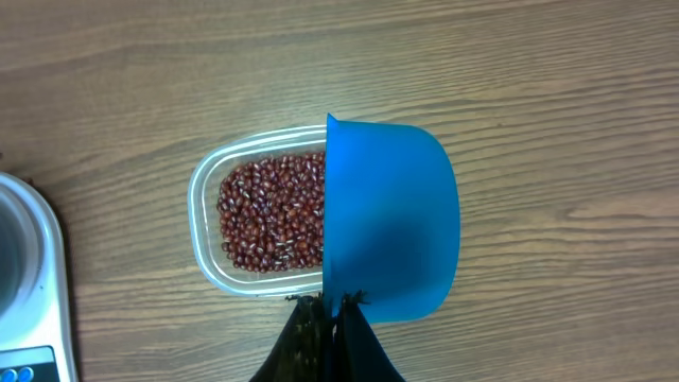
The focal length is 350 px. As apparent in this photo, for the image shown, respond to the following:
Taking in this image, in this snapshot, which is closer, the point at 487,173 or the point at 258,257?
the point at 258,257

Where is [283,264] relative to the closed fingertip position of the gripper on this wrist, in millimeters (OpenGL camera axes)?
(-41, -24, -175)

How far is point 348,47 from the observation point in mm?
329

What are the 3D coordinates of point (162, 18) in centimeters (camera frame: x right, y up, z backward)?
(-16.8, 16.5, -33.0)

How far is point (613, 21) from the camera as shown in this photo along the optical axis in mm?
330

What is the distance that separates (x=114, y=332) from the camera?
0.32 meters

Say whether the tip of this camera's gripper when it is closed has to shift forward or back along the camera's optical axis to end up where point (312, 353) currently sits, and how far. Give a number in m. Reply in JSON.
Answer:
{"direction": "back", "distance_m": 0.032}

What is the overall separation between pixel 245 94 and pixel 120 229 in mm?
173

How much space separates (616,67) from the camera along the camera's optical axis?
0.33 metres

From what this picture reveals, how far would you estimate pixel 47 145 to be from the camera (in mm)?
324

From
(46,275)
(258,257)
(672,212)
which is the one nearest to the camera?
(258,257)

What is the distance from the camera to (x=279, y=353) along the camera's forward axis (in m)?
0.06

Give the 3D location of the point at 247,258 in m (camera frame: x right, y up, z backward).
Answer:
(-0.071, -0.055, -0.274)

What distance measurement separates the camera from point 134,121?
325mm

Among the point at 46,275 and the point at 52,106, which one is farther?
the point at 52,106

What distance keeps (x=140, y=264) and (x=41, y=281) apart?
0.08 metres

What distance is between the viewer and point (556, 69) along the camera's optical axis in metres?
0.33

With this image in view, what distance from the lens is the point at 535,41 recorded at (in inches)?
12.97

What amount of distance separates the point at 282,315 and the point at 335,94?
212mm

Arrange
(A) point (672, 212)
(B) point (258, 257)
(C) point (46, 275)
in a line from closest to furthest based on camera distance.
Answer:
(B) point (258, 257) → (C) point (46, 275) → (A) point (672, 212)

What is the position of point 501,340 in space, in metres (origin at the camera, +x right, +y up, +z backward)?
(0.152, -0.139, -0.316)

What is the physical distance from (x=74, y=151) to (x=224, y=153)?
0.18 m

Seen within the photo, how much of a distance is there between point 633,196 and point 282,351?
0.39 meters

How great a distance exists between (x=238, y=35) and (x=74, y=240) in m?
0.25

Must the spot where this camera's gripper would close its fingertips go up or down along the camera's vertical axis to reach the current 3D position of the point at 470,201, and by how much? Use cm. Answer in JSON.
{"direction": "up", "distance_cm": 2.4}

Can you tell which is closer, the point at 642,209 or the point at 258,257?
the point at 258,257

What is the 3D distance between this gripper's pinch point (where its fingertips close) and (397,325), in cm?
24.6
